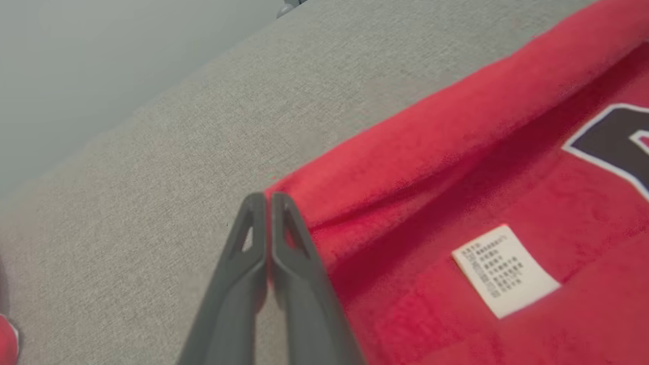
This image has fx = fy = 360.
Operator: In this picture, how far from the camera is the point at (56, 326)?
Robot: About 7.2 in
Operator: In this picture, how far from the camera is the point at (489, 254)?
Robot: About 6.1 in
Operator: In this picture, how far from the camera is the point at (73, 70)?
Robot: About 19.3 in
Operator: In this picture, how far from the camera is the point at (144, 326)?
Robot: About 6.7 in
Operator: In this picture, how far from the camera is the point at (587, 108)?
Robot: About 7.3 in
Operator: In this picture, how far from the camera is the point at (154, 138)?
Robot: About 10.8 in
